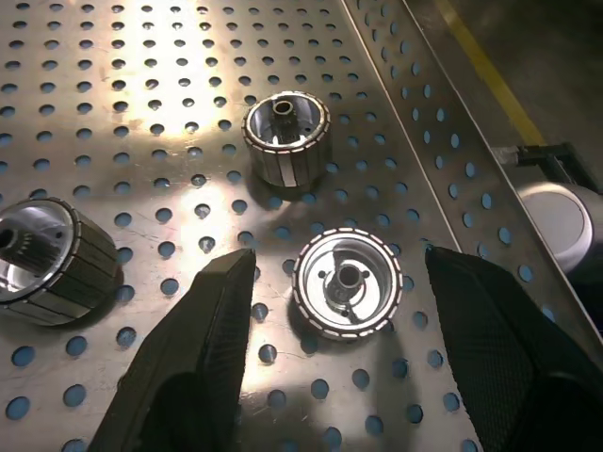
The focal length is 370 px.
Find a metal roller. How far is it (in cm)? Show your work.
Location: (287, 124)
Endpoints: (286, 91), (286, 186)
Apparent size = 186 - 91 = 95 px
True size: about 4.0 cm
Distance from the camera = focal length * true size / apparent size = 370 * 4.0 / 95 = 15.6 cm
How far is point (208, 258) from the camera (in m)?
0.141
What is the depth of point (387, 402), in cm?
12.3
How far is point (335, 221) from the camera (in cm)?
15.4
